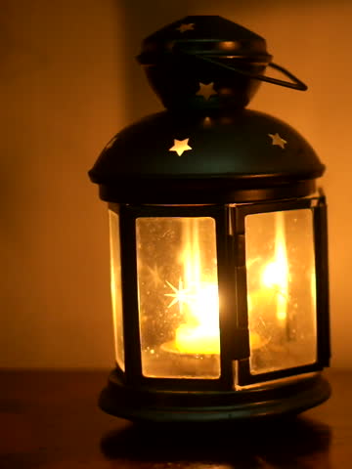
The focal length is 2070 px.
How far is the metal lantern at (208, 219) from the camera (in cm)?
104.3
